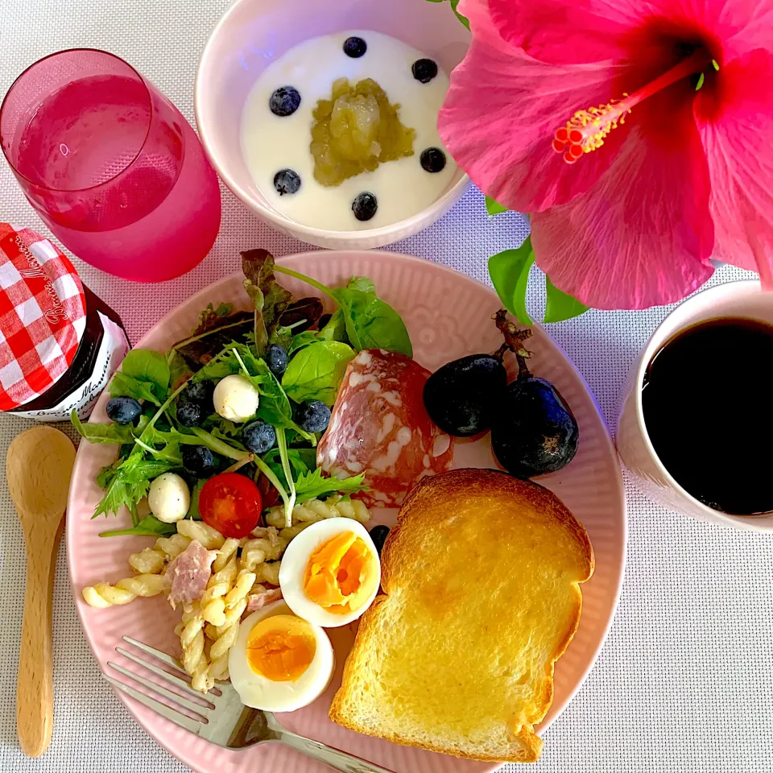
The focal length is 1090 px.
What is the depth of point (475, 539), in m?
0.472
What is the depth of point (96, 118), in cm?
45.8
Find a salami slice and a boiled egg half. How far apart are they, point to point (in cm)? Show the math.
Salami slice: pixel (384, 427), depth ≈ 48.8 cm
Boiled egg half: pixel (330, 572), depth ≈ 44.6 cm
Gap in the image plane ≈ 6.2 cm
Depth gap = 48.8 − 44.6 = 4.2 cm
Straight-line distance = √(gap in the image plane² + depth gap²) = √(6.2² + 4.2²) = 7.5 cm
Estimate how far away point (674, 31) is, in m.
0.317
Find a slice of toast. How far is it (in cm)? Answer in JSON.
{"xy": [468, 619], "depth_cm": 46.7}
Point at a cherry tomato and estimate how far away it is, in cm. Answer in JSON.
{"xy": [230, 504], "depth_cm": 46.1}
